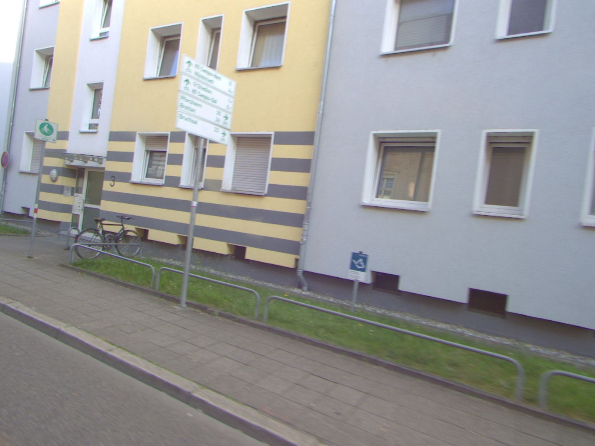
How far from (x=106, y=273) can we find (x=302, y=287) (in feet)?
12.5

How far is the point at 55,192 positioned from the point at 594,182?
1372 centimetres

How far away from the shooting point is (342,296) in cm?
723

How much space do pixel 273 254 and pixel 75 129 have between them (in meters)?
8.22

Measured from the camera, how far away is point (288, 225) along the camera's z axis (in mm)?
7806

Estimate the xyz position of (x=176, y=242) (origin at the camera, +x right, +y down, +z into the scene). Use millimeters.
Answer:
(-3063, 480, 9313)

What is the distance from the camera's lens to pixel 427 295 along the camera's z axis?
6.26 metres

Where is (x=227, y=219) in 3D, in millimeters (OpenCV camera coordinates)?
(-1638, -71, 8585)

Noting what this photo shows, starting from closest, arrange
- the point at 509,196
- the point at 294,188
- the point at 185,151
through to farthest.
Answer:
the point at 509,196 < the point at 294,188 < the point at 185,151

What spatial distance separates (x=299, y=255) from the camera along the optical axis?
7.61 m

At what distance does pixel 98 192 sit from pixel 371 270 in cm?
913

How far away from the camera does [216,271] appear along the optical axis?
8784 mm

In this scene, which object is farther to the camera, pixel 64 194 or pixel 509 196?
pixel 64 194

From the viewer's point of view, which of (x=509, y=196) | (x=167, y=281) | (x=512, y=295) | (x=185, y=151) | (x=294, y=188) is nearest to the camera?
(x=512, y=295)

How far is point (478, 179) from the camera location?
603cm

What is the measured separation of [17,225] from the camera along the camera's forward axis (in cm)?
1310

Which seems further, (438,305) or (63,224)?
(63,224)

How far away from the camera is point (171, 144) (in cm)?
955

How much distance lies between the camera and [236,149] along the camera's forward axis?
29.3ft

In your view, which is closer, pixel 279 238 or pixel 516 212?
pixel 516 212

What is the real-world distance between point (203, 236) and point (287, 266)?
2398mm

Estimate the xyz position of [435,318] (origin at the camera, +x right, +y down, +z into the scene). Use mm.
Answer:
(2388, 1600, 6307)

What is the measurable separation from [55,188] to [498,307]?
12719 millimetres
